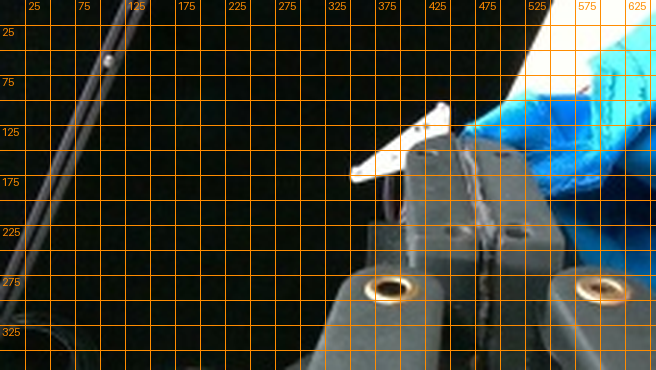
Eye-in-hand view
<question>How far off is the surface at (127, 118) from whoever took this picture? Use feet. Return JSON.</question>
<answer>{"estimate_ft": 4.2}</answer>
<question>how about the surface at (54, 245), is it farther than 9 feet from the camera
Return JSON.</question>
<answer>{"estimate": false}</answer>
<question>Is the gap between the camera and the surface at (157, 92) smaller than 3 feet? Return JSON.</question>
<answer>{"estimate": false}</answer>
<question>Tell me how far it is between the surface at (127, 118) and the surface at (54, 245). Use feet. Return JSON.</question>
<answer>{"estimate_ft": 1.0}</answer>
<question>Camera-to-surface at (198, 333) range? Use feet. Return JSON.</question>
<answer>{"estimate_ft": 4.8}</answer>
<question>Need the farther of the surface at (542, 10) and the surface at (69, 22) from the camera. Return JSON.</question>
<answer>{"estimate": "surface at (542, 10)"}</answer>
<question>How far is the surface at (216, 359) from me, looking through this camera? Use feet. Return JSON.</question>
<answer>{"estimate_ft": 4.9}</answer>
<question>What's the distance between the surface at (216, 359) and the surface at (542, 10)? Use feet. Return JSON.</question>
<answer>{"estimate_ft": 3.5}</answer>
